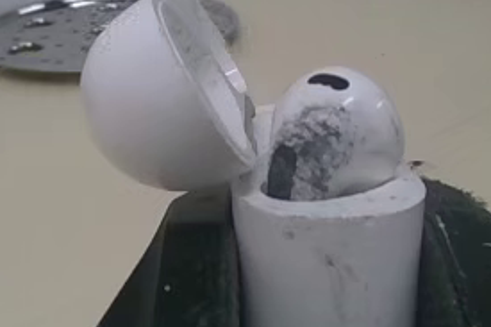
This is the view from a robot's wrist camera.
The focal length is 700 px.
Prompt: Ignore everything else; how wide is the earbud, in centimetres?
Response: 1.5 centimeters.

